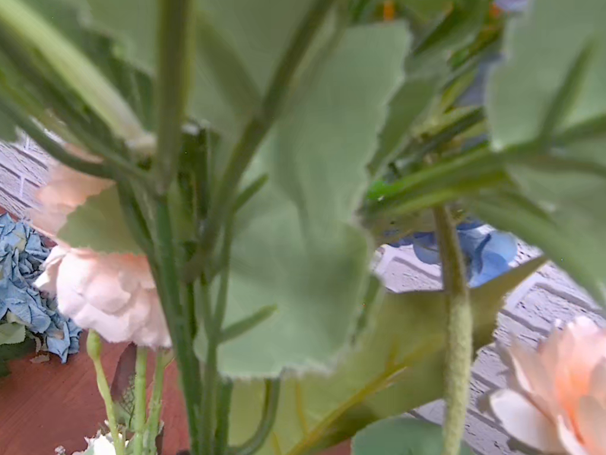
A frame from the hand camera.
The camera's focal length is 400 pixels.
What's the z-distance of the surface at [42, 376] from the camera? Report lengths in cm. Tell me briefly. It's about 43.2 centimetres away.
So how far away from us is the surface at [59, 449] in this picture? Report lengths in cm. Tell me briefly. The depth is 37.7 centimetres.
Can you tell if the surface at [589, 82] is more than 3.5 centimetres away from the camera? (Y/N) Y.
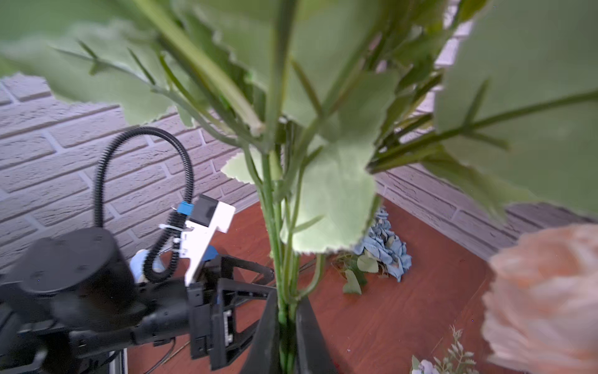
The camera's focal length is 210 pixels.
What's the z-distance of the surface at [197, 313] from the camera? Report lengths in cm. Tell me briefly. It's about 19.7 centimetres away.
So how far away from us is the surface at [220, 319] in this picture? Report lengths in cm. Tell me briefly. The depth is 18.7 centimetres.
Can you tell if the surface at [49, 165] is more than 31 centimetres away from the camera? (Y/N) Y.
